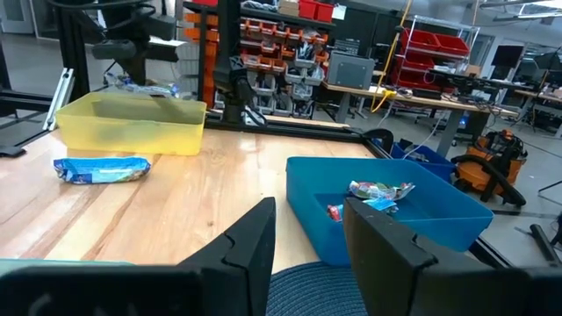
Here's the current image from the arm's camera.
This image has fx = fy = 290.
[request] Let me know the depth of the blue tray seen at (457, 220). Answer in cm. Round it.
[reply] around 36 centimetres
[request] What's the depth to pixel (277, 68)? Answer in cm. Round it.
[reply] around 230 centimetres
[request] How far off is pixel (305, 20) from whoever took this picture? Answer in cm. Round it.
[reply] around 221 centimetres
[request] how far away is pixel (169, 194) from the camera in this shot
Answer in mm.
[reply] around 434 millimetres
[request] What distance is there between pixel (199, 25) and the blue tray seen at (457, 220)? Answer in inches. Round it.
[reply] around 104 inches
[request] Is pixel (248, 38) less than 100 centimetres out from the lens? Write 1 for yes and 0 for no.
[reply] 0
